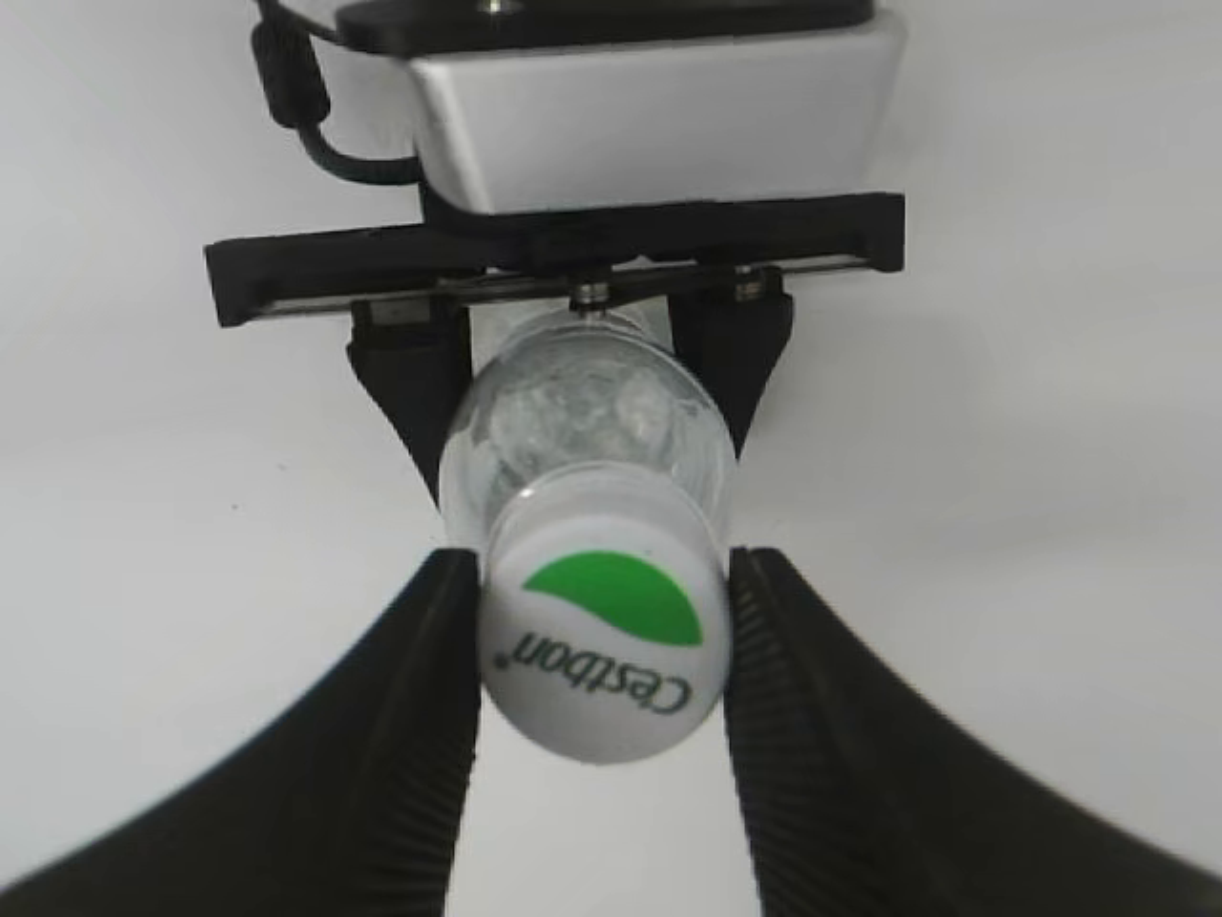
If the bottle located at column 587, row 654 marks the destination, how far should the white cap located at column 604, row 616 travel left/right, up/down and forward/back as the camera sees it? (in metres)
0.002 to the left, 0.004 down, 0.001 forward

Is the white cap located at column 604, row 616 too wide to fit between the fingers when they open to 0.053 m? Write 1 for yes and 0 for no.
0

